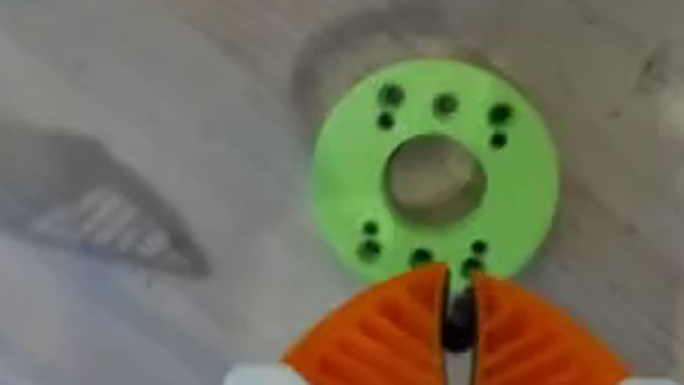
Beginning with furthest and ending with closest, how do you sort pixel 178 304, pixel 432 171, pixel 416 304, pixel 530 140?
pixel 178 304, pixel 432 171, pixel 530 140, pixel 416 304

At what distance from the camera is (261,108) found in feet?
1.05

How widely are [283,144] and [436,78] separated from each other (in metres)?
0.07

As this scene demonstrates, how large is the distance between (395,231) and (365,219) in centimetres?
1.2

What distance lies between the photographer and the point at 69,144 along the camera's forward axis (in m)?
0.33

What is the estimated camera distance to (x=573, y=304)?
32.7cm

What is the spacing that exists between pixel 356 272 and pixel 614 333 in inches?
4.31

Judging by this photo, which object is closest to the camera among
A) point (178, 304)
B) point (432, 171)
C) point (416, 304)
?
point (416, 304)

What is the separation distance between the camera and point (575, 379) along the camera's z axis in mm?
156

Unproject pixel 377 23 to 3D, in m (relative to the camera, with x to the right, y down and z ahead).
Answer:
(0.013, -0.061, 0.308)

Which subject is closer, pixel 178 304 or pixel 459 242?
pixel 459 242

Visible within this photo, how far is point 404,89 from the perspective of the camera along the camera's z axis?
0.30 metres

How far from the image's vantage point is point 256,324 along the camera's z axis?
0.34 meters

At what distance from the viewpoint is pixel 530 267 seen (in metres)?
0.33

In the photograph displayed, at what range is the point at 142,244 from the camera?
34.0cm

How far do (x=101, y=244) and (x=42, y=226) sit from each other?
24 mm

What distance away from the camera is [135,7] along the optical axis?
1.038 ft

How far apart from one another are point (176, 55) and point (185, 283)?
0.09 metres

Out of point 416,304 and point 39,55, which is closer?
point 416,304

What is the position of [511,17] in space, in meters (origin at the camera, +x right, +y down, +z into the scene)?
(0.062, -0.064, 0.302)

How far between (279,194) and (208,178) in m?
0.03

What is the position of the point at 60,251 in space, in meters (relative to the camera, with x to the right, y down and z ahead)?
(-0.111, 0.024, 0.344)

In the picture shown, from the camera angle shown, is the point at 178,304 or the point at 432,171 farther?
the point at 178,304
